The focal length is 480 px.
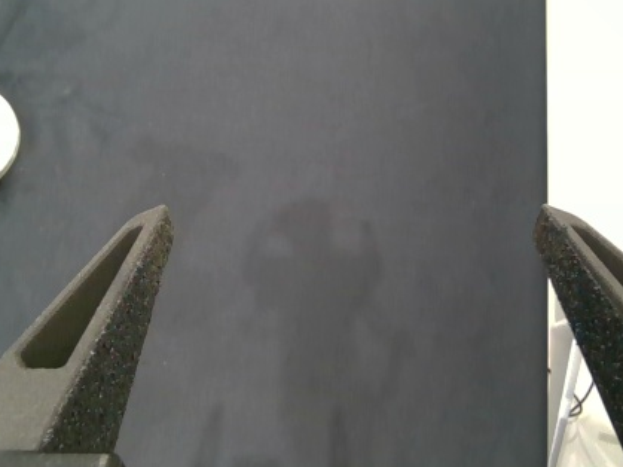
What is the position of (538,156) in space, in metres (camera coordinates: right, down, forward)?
(0.261, -0.088, 0.555)

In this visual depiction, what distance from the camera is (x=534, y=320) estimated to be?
480mm

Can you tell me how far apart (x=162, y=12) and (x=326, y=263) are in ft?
1.16

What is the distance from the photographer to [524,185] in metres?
0.54

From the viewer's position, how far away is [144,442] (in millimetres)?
393

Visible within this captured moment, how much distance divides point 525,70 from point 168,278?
19.37 inches

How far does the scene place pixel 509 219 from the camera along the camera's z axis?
0.52m

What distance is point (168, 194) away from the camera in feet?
1.57

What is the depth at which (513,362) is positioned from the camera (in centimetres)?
46.1

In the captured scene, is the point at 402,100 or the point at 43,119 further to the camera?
the point at 402,100

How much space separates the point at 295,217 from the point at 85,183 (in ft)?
0.68

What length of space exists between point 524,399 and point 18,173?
530mm

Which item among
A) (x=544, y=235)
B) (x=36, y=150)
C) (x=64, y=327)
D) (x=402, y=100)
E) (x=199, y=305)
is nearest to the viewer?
(x=64, y=327)

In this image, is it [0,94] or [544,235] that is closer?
[544,235]

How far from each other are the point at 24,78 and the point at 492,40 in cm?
54.7

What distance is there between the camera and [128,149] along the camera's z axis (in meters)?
0.49

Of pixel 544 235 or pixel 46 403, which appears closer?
pixel 46 403

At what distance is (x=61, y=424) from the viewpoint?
2.76 inches

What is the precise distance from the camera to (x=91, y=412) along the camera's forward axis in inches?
3.06

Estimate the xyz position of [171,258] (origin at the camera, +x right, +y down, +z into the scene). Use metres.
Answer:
(-0.132, 0.023, 0.455)

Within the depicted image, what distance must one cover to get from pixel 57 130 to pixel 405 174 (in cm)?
36.3

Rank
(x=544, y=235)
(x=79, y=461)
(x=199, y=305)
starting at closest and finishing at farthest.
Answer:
(x=79, y=461) < (x=544, y=235) < (x=199, y=305)

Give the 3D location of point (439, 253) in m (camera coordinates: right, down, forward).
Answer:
(0.130, 0.021, 0.493)
